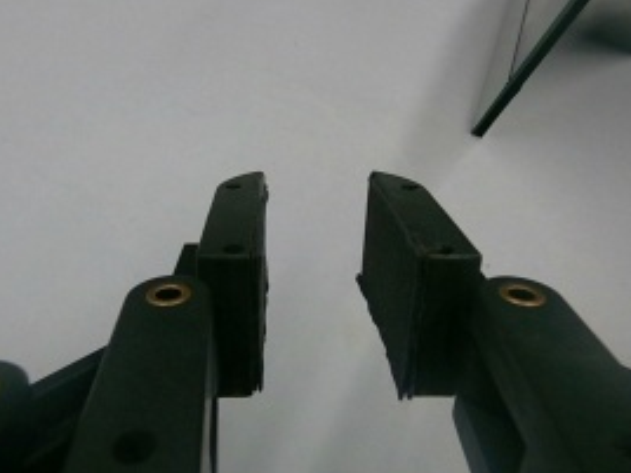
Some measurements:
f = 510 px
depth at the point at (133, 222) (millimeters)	185
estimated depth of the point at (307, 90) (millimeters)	239
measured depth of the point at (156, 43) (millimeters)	257
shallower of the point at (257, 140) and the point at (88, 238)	point at (88, 238)
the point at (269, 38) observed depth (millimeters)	263
